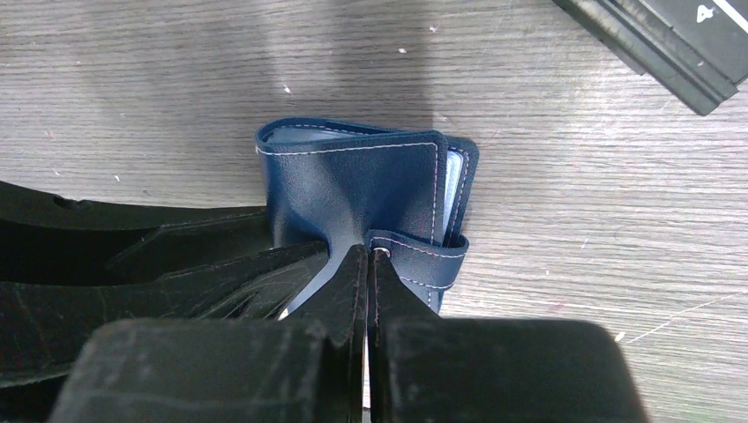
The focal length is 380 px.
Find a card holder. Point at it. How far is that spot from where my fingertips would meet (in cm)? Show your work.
Where the fingertips would meet: pixel (368, 256), depth ≈ 14.9 cm
Card holder: pixel (367, 184), depth ≈ 13.4 cm
Forward = object depth - fingertip depth = 13.4 - 14.9 = -1.5 cm
Right of the fingertips ≈ 0.0 cm
Down from the fingertips ≈ -2.7 cm
Total distance = √(forward² + right² + down²) = √((-1.5)² + 0.0² + (-2.7)²) = 3.1 cm
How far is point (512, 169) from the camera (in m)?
0.13
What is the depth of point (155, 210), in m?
0.13
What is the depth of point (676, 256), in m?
0.14
